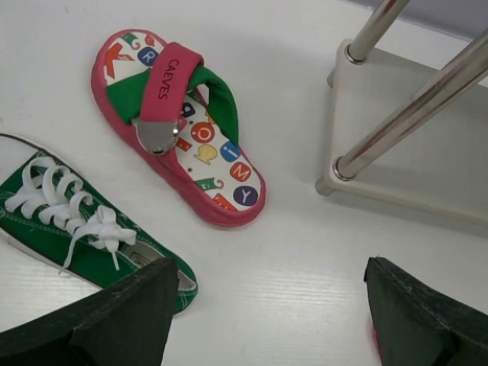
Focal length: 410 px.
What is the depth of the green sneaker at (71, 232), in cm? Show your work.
True size ≈ 8.0 cm
Opposite edges: (47, 262), (102, 196)
Apparent size = √((102 - 47)² + (262 - 196)²) = 86 px
Distance from the camera = focal length × true size / apparent size = 410 × 8.0 / 86 = 38.1 cm
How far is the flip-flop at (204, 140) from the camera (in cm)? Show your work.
True size ≈ 24.5 cm
Opposite edges: (106, 42), (264, 200)
Apparent size = √((264 - 106)² + (200 - 42)²) = 223 px
Distance from the camera = focal length × true size / apparent size = 410 × 24.5 / 223 = 45.0 cm
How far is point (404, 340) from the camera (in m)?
0.10
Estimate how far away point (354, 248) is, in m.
0.52
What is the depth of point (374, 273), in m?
0.14
